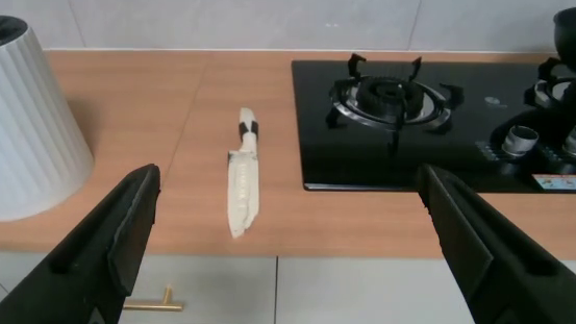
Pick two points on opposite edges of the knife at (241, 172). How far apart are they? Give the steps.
Actual span ≈ 4.2 cm
Opposite edges: (228, 172), (258, 172)
Span in the image = 258 - 228 = 30 px
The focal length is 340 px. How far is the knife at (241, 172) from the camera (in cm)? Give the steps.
Distance from the camera = focal length × actual span / span in the image = 340 × 4.2 / 30 = 47.6 cm
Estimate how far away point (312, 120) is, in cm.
59.5
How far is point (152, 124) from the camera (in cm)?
58.7
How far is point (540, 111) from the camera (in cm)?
63.2
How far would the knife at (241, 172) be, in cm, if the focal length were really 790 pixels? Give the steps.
Distance from the camera = focal length × actual span / span in the image = 790 × 4.2 / 30 = 110.6 cm
